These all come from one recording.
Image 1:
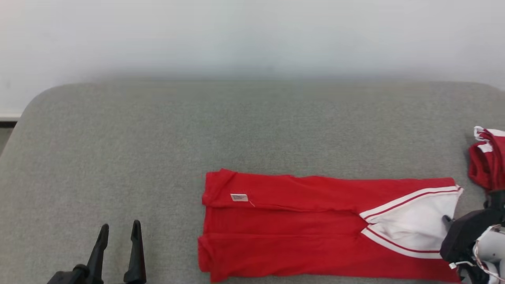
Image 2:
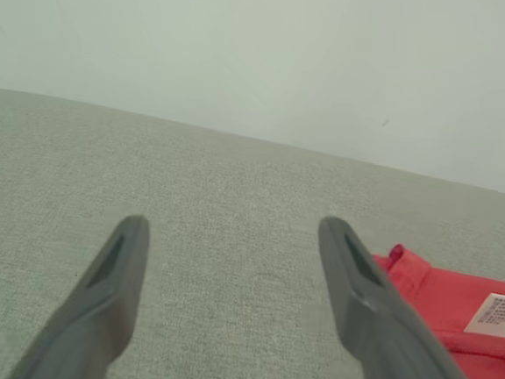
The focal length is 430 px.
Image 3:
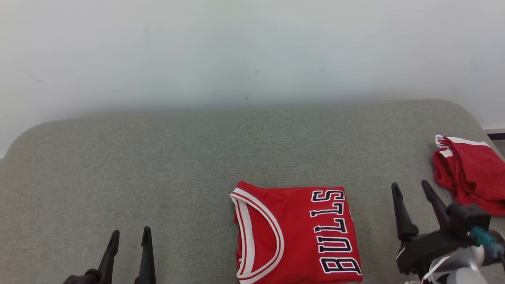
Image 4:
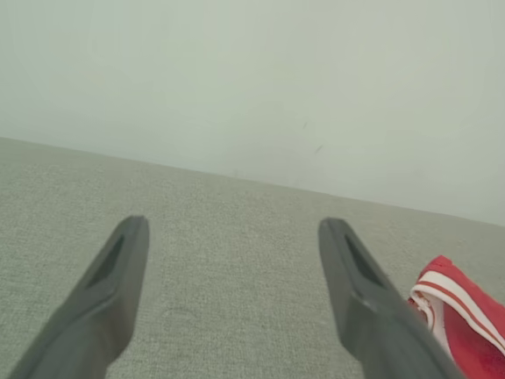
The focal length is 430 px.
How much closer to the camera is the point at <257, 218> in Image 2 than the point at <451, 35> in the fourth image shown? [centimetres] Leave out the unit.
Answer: 34
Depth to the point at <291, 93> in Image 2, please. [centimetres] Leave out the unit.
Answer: 65
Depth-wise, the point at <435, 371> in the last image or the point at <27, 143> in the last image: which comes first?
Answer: point at <435, 371> in the last image
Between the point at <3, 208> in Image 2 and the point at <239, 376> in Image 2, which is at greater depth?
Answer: point at <3, 208> in Image 2
